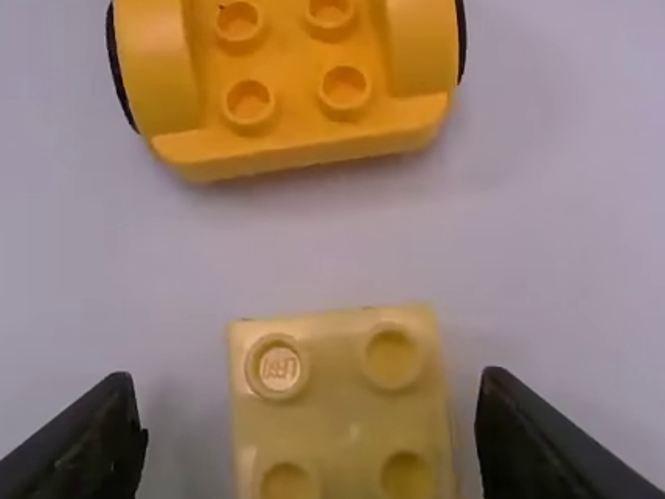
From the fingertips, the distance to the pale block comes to 7 millimeters.
